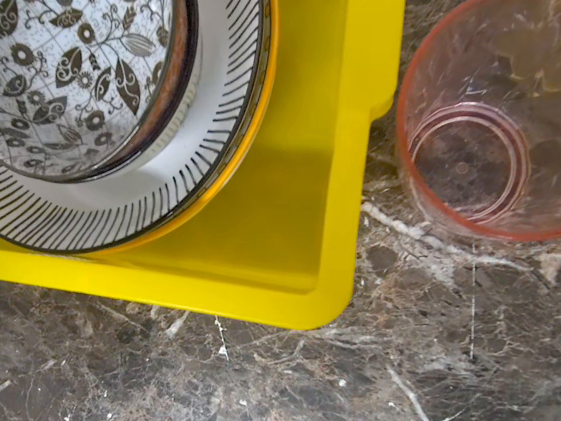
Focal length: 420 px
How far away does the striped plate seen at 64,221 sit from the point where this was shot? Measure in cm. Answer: 22.2 cm.
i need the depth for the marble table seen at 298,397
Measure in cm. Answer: 24.3 cm.
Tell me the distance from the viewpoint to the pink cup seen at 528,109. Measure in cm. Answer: 23.0 cm.
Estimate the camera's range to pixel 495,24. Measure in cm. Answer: 17.8 cm.
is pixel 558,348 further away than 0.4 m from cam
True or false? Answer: False.
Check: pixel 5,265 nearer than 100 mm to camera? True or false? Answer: False.
